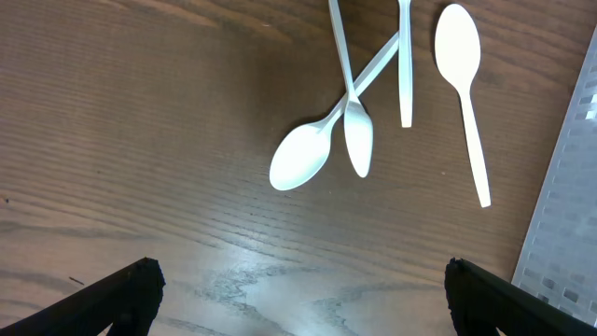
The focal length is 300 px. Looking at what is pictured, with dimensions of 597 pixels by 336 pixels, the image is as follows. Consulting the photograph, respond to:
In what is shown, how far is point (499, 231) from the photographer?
263 mm

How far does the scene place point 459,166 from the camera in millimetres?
258

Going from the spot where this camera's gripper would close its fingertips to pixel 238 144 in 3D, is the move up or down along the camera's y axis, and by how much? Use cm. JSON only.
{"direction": "up", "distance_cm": 5.4}

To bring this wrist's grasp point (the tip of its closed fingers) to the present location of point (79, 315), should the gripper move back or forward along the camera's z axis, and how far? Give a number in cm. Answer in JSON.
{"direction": "back", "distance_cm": 3.3}

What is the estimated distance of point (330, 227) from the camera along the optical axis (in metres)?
0.258

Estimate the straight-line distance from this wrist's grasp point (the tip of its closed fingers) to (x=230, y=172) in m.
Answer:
0.170

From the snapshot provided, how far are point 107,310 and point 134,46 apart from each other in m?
0.237

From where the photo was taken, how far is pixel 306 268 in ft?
0.850

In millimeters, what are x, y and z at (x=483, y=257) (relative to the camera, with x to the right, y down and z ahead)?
(160, 78, 263)

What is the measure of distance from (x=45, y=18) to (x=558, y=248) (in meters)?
0.451

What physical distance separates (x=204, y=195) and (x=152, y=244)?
0.061 m

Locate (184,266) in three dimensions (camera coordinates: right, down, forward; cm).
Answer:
(-9.9, 8.3, 25.6)

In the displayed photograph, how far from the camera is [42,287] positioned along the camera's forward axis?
253 millimetres

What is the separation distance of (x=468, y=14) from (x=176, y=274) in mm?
320

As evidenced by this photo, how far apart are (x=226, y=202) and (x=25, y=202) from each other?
0.166m

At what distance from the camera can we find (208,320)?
0.259 metres

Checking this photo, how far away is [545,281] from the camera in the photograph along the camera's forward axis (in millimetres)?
242

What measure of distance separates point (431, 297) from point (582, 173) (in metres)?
0.164

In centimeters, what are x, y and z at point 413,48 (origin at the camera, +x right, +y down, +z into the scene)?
(9.4, -10.0, 25.1)

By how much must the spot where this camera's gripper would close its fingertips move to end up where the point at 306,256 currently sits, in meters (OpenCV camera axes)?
(0.006, 0.041, 0.163)

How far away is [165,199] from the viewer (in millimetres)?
252

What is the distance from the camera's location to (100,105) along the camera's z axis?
0.808 feet
